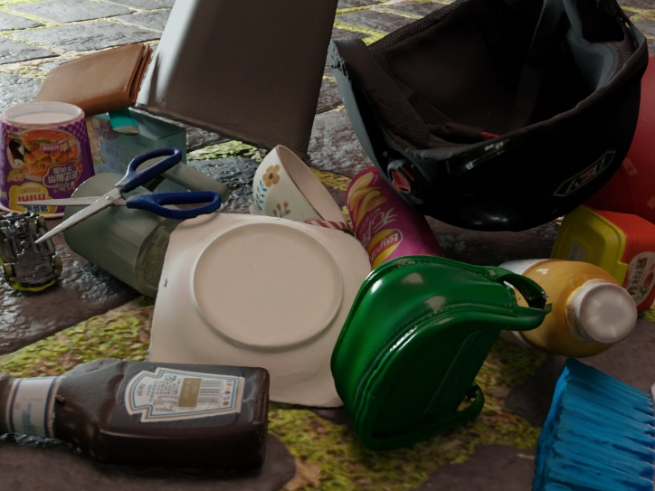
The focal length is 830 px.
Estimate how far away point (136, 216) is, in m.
0.691
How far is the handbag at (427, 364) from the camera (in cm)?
53.8
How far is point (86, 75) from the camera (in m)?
0.917
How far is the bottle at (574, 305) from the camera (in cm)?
59.4
